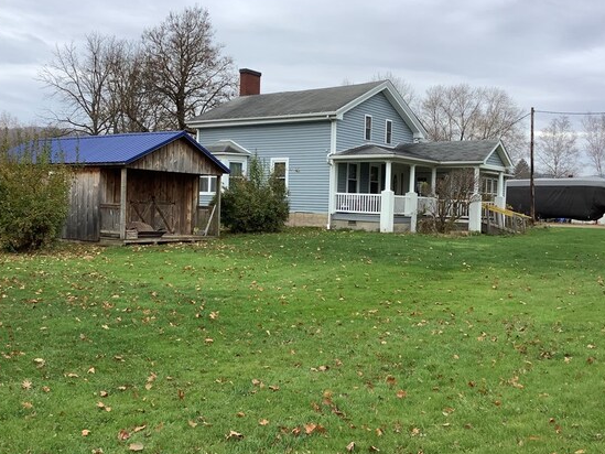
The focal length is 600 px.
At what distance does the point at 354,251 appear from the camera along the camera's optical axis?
16767 mm

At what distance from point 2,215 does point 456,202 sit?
1672 cm

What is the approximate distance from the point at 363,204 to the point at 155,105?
24.9m

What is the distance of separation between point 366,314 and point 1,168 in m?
11.7

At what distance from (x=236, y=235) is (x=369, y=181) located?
816 centimetres

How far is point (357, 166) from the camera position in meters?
27.5

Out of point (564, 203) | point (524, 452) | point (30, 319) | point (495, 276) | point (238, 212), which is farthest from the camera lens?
point (564, 203)

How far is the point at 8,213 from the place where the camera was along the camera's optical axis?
15.8 meters

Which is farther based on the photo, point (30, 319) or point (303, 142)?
point (303, 142)

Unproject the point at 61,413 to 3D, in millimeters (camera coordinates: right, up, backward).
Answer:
(-2036, -1575, -5123)

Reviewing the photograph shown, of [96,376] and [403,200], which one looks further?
[403,200]

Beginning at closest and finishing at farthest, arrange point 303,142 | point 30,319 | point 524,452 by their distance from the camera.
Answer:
1. point 524,452
2. point 30,319
3. point 303,142

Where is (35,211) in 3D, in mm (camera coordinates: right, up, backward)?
(-7001, 421, -15852)

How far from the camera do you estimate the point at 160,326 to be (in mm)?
8174

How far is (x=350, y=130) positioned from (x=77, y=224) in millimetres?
12931

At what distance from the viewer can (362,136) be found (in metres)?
28.1

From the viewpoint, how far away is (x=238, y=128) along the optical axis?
2951 cm

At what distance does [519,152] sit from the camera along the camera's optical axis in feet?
237

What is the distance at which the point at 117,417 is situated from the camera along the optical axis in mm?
5109

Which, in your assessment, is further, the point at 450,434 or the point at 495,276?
the point at 495,276

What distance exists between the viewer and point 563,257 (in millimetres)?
17005

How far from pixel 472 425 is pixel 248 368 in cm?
254

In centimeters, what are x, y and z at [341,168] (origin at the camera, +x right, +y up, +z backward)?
(174, 266, -2723)
